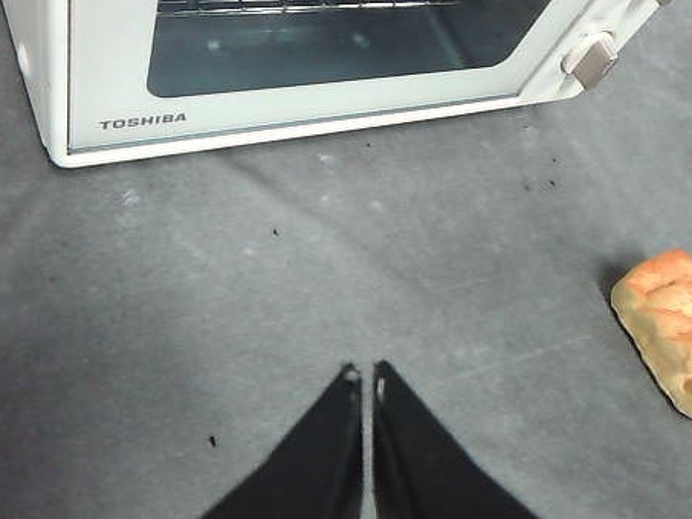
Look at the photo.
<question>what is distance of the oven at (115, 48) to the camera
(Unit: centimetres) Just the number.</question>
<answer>28.2</answer>
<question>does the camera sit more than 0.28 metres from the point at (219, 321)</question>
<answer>yes</answer>
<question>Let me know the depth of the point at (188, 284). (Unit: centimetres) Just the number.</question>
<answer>36.4</answer>
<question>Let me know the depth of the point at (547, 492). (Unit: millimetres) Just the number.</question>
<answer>376</answer>
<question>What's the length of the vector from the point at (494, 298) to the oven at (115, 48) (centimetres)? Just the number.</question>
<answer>25.9</answer>
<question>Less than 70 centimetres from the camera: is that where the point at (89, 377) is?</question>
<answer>yes</answer>
